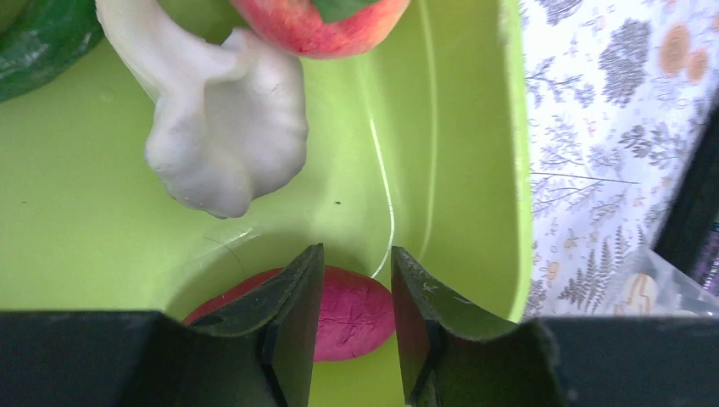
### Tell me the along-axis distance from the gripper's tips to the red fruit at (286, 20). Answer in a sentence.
In the pointing direction, the distance still to close between the jaws and the red fruit at (286, 20) is 3.6 cm.

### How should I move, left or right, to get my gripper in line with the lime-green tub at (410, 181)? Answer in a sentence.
In this image, the lime-green tub at (410, 181) sits on the gripper's right.

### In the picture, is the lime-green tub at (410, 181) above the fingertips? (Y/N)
Y.

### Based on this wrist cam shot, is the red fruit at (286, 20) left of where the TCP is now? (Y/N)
Y

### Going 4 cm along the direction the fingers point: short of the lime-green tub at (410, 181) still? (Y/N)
Y

